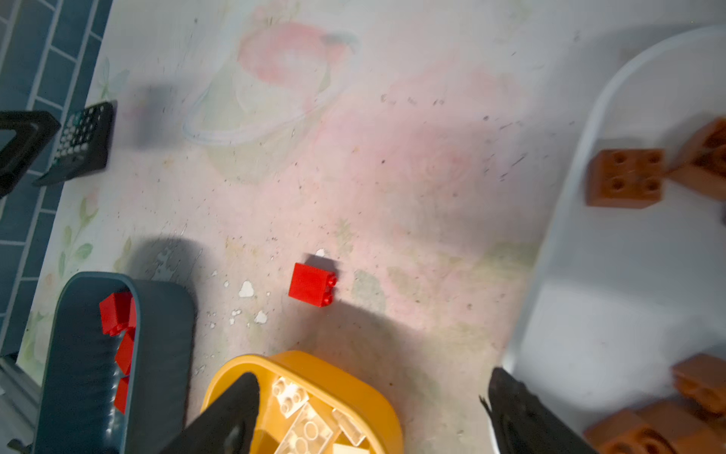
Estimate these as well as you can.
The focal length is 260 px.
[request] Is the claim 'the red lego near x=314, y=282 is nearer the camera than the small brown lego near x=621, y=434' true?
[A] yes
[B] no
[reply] [B]
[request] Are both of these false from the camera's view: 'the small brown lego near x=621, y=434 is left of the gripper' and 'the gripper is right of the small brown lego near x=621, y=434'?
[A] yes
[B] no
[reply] [A]
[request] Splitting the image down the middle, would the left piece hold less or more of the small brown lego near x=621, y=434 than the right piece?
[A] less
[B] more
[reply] [A]
